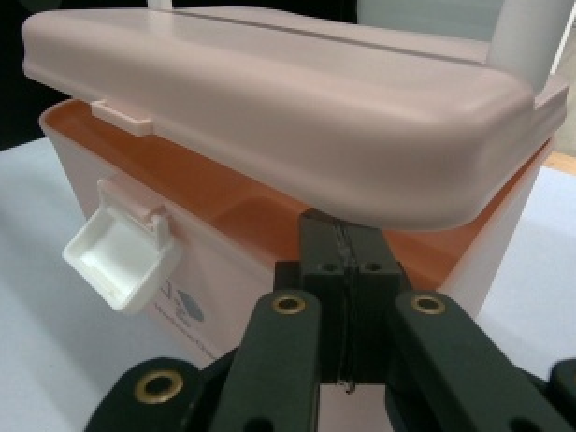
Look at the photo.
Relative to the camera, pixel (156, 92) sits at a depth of 0.107 metres.
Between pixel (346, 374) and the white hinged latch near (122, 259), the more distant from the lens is the white hinged latch near (122, 259).
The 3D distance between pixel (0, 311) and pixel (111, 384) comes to 0.108 metres.
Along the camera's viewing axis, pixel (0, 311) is 0.276 metres out.
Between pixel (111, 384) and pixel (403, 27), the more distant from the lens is pixel (403, 27).
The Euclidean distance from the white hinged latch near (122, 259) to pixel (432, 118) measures 0.130 metres.
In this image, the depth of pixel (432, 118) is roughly 0.067 metres.
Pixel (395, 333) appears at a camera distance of 0.069 metres.
